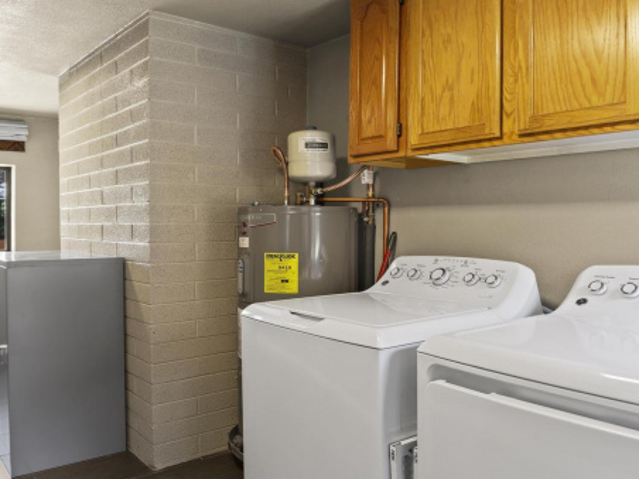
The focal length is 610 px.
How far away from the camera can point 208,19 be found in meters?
3.00

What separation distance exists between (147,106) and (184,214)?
530 mm

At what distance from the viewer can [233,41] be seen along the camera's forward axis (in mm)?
3170

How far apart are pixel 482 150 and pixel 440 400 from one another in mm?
998

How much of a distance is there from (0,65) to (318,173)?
2294 millimetres

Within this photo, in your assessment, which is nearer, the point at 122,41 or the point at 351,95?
the point at 351,95

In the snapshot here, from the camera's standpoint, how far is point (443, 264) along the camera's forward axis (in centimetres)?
232

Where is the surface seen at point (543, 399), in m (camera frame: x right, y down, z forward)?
(0.48, 0.34, 1.26)

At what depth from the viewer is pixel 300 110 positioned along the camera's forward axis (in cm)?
342

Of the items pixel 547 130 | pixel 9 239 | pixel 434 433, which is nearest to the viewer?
pixel 434 433

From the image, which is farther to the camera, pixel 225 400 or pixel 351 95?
pixel 225 400

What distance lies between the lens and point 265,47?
3.27m

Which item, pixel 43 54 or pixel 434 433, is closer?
pixel 434 433

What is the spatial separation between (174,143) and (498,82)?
5.48ft

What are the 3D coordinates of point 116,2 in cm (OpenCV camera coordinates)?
(-89, -106, 281)

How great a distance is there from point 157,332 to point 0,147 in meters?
3.60

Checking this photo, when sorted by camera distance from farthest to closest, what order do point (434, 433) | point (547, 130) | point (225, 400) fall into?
1. point (225, 400)
2. point (547, 130)
3. point (434, 433)

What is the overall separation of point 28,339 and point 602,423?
8.91ft

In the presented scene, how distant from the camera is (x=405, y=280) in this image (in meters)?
2.43

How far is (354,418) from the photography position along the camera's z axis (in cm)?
169

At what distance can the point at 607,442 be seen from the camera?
1089 mm

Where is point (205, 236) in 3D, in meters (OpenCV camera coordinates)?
(-0.56, -0.02, 3.12)

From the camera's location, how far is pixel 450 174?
256cm
